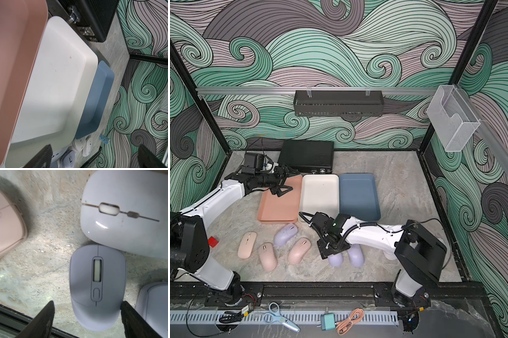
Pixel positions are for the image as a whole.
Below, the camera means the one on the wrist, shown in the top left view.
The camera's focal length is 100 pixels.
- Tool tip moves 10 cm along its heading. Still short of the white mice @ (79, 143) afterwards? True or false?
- True
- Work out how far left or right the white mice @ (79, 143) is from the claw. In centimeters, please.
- Left: 6.1 cm
